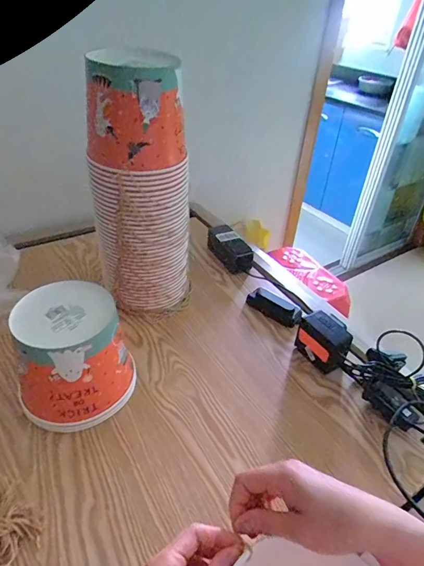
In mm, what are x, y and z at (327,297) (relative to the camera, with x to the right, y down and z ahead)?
(334, 42, 1102)

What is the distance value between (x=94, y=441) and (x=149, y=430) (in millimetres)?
75

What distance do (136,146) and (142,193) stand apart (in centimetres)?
6.8

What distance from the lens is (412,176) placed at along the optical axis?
2.255m

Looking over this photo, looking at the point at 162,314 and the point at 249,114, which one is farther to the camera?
the point at 249,114

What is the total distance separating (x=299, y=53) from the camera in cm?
127.3

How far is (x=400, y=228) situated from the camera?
231.8cm

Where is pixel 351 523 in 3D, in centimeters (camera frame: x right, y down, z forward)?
(11.2, 19.2, 30.4)

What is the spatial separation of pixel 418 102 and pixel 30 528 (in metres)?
2.520

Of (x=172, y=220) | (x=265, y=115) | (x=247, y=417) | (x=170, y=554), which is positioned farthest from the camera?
(x=265, y=115)

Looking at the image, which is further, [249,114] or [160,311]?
[249,114]

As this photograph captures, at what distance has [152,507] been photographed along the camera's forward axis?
1.495 ft

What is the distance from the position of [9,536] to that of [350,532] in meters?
0.354

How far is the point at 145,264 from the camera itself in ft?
2.160

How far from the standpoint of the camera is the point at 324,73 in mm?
1288

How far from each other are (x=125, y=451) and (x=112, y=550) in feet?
0.371

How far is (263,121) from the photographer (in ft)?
5.012

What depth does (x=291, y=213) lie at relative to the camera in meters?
1.633

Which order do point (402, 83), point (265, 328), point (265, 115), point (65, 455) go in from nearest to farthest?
point (65, 455), point (265, 328), point (265, 115), point (402, 83)

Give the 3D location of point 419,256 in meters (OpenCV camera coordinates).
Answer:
(1.267, -0.164, 2.321)

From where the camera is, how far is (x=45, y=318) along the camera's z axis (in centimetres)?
49.5

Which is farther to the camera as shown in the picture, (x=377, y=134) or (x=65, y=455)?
(x=377, y=134)

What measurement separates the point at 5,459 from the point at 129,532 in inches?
7.38
